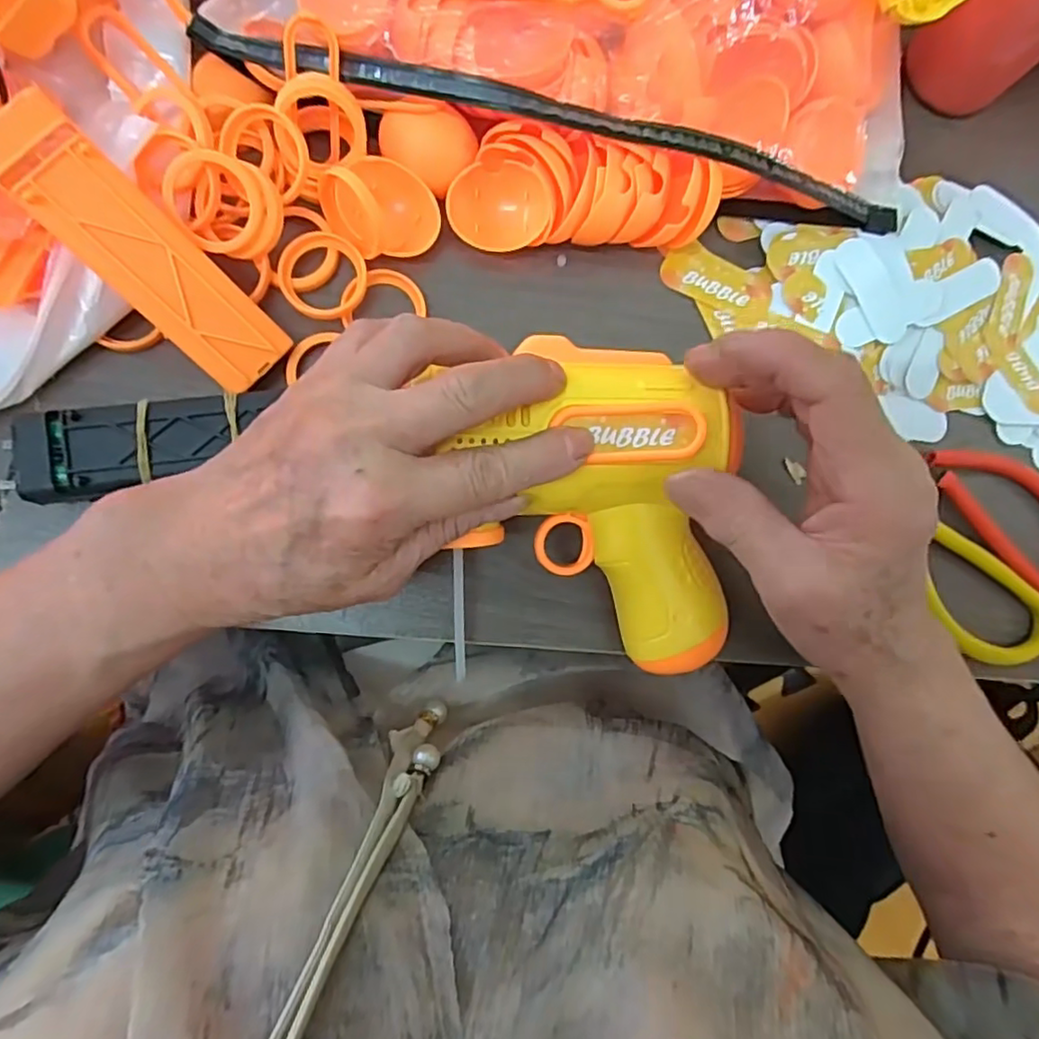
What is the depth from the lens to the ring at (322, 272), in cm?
26.5
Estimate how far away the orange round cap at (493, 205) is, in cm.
27.7
